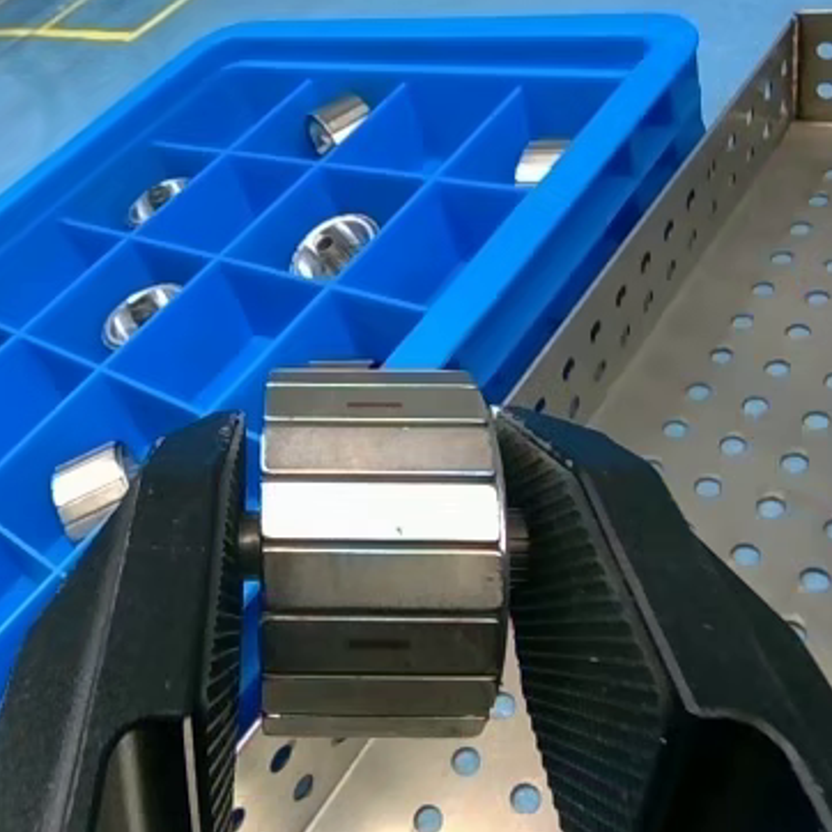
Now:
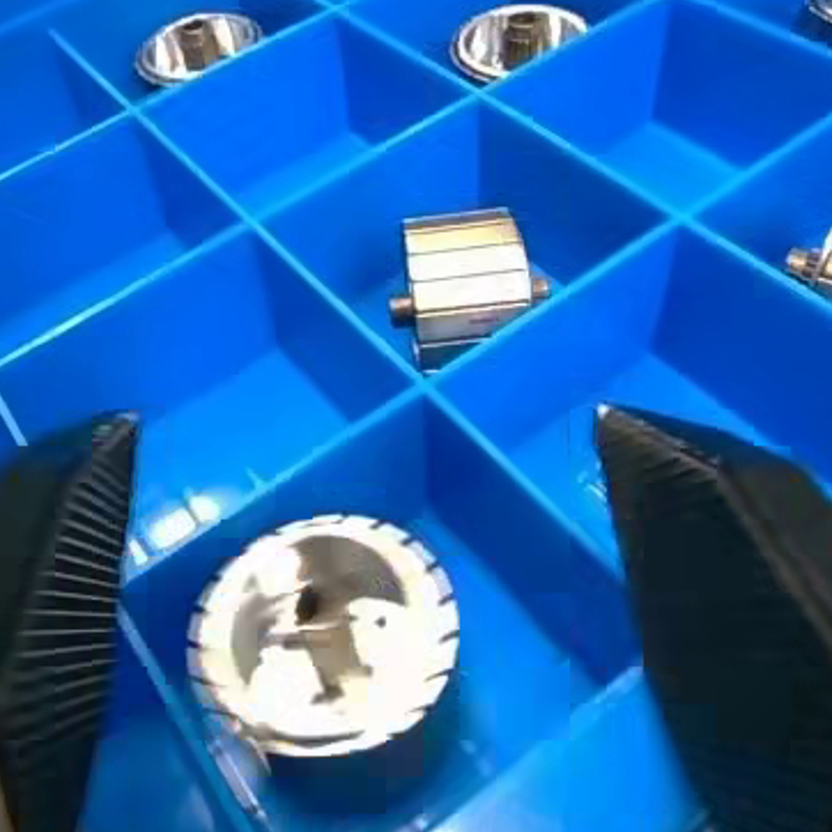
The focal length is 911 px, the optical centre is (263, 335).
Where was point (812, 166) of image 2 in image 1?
[302, 352]
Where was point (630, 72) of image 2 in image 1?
[216, 314]
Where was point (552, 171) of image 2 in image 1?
[148, 404]
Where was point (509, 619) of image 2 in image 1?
hidden
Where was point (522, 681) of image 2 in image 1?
hidden
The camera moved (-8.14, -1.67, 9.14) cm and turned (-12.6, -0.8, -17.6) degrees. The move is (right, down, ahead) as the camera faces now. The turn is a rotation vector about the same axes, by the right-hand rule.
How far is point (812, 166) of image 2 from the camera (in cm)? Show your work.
In image 1: (302, 352)
Lens distortion: small
Without the rotation = (302, 352) rotated by (12.6, 0.8, 17.6) degrees = (339, 166)
Shift in x = 339 - 812 = -473 px
Pixels from centre = 339 - 263 = 76 px
Depth = (focal length * move right - pixels from centre * move ahead) / shift = (911 * (-8.14) - 76 * 9.14) / (-473) = (-7415.54 - 694.64) / (-473) = -8110.18 / (-473) = 17.1 cm
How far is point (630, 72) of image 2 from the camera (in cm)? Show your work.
In image 1: (216, 314)
Lens distortion: small
Without the rotation = (216, 314) rotated by (12.6, 0.8, 17.6) degrees = (267, 101)
Shift in x = 267 - 630 = -363 px
Pixels from centre = 267 - 263 = 4 px
Depth = (focal length * move right - pixels from centre * move ahead) / shift = (911 * (-8.14) - 4 * 9.14) / (-363) = (-7415.54 - 36.56) / (-363) = -7452.1 / (-363) = 20.5 cm
